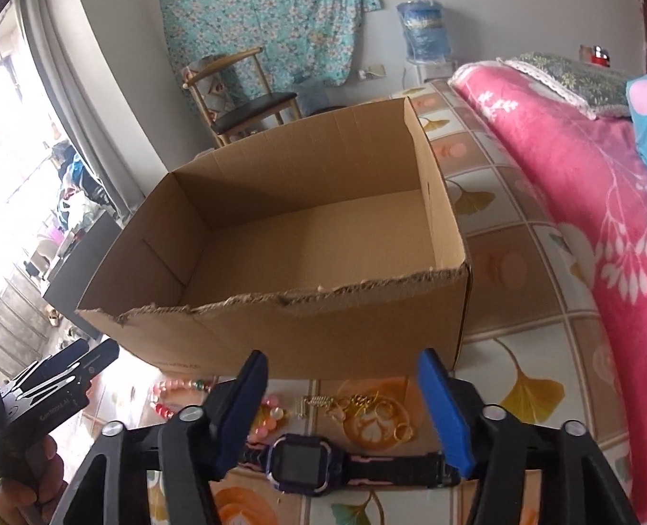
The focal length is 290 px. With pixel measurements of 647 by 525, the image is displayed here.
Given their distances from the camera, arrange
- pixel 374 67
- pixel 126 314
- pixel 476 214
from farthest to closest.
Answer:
pixel 374 67 → pixel 476 214 → pixel 126 314

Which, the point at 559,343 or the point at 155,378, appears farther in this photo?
the point at 155,378

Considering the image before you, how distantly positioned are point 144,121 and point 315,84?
3.259 feet

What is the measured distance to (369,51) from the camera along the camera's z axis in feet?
4.569

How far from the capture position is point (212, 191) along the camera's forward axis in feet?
1.074

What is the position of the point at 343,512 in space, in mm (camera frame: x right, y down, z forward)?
(8, 145, 125)

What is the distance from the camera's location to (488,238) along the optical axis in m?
0.215

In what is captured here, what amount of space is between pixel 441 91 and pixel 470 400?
0.544 m

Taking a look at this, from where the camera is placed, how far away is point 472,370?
158 millimetres

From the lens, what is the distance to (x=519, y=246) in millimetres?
196

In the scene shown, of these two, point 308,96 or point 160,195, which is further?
point 308,96

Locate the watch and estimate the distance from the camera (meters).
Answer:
(302,464), 0.143 meters

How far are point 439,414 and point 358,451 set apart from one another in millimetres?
97

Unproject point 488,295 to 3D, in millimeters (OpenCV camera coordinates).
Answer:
(117, 22, 185)

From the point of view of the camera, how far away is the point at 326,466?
0.138 m

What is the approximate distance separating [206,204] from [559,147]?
432 millimetres

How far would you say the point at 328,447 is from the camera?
0.481 ft

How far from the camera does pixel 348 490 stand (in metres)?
0.134

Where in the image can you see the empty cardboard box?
(290, 324)
